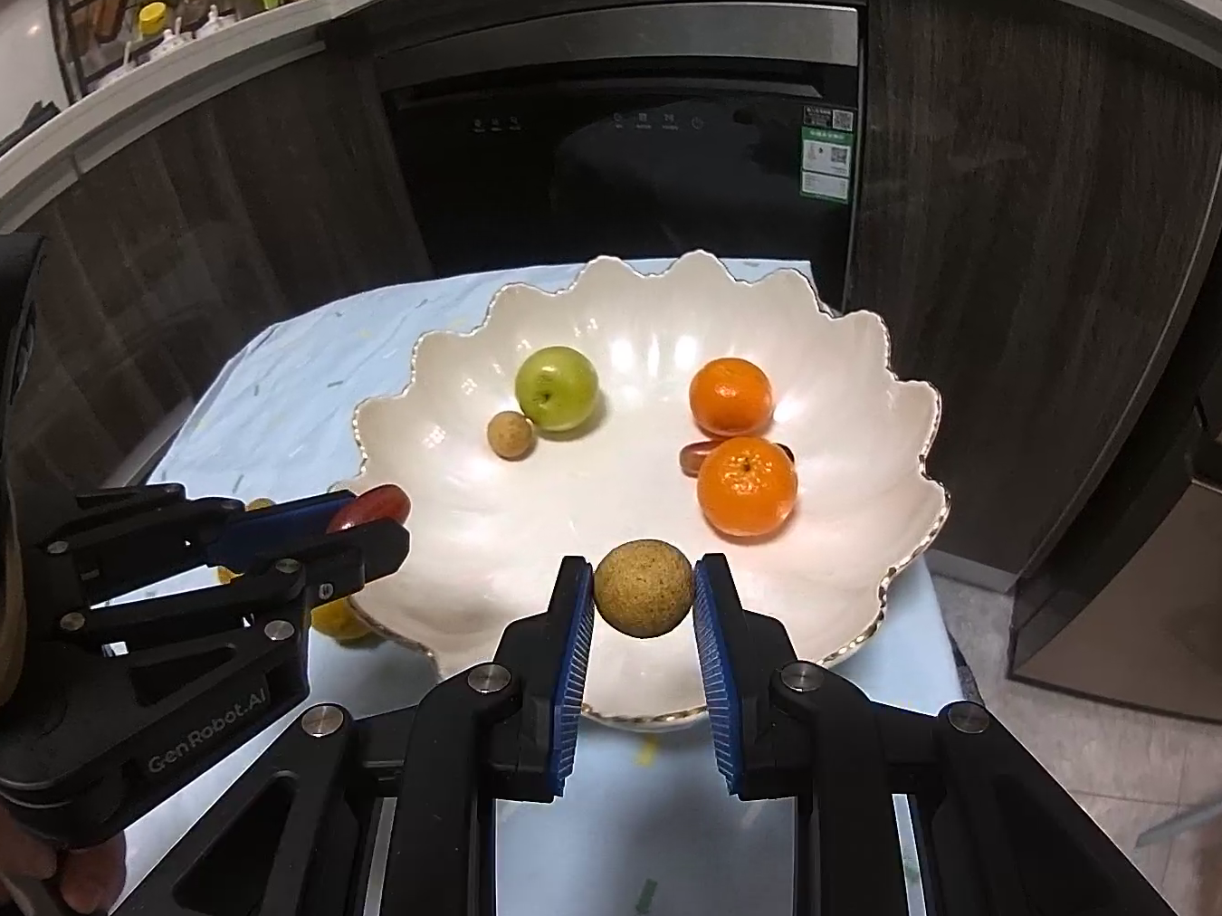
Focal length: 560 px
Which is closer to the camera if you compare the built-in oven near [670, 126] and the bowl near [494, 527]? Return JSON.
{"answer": "bowl"}
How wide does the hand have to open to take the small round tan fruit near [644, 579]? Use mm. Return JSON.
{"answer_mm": 21}
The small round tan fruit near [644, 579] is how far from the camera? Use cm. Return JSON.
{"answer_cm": 11.0}
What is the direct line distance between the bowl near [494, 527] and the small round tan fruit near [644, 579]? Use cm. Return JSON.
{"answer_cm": 19.0}
